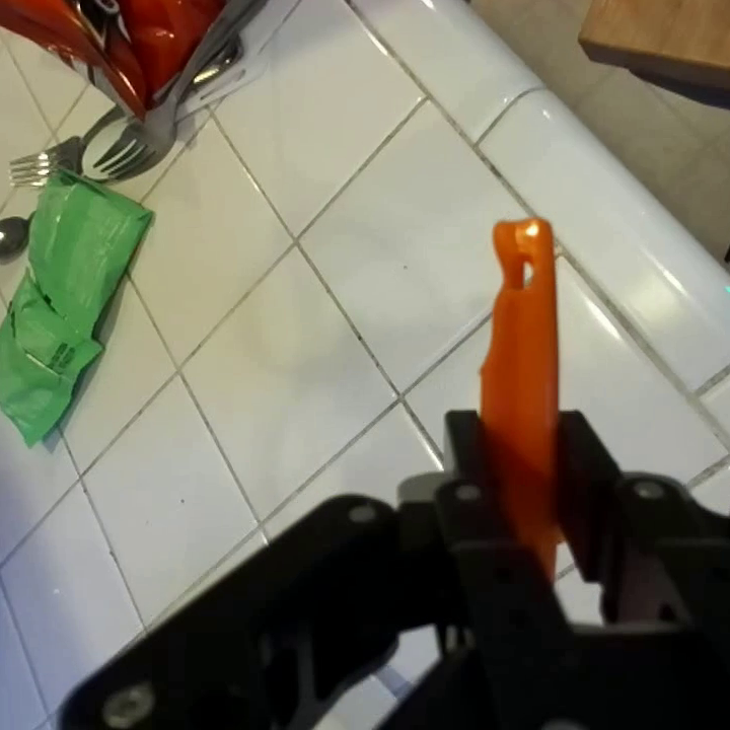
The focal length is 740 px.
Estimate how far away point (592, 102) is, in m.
1.226
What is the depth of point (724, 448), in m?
0.292
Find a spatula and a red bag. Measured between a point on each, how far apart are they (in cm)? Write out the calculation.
Spatula: pixel (521, 324), depth: about 15.8 cm
Red bag: pixel (136, 46), depth: about 44.0 cm
Difference across the image: about 25.3 cm
Depth difference = 44.0 - 15.8 = 28.2 cm
Total distance = sqrt(difference across the image^2 + depth difference^2) = sqrt(25.3^2 + 28.2^2) = 37.9 cm
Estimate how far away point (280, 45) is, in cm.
43.0
